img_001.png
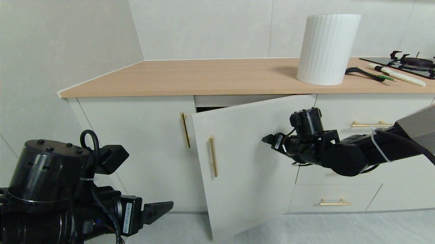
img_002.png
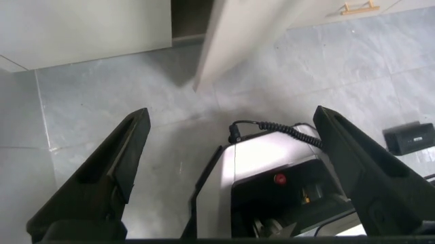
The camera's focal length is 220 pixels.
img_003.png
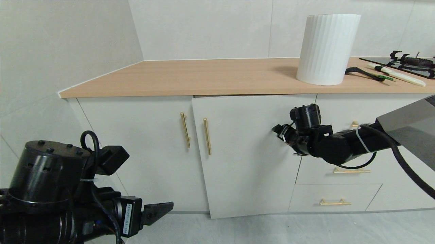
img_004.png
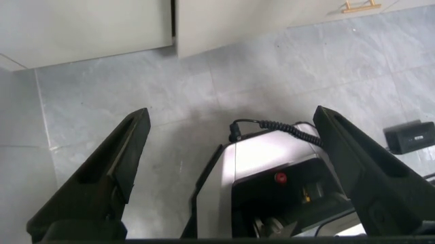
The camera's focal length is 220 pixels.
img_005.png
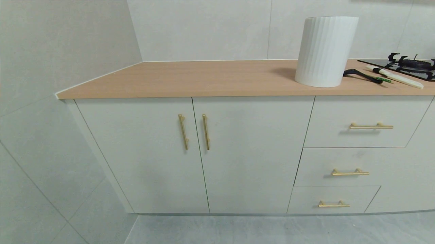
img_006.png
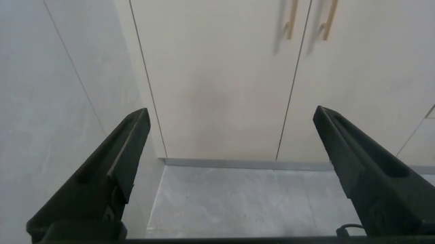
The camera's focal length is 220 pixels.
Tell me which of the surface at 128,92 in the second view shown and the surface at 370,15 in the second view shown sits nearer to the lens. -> It looks like the surface at 128,92 in the second view shown is nearer.
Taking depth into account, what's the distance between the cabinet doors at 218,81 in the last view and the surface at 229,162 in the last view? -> 15.3in or so.
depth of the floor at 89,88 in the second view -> 27.9in from the camera.
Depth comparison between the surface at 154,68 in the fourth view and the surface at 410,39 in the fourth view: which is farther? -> the surface at 410,39 in the fourth view
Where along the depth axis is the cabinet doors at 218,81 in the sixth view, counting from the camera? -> Around 23.5in.
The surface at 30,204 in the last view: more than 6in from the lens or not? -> yes
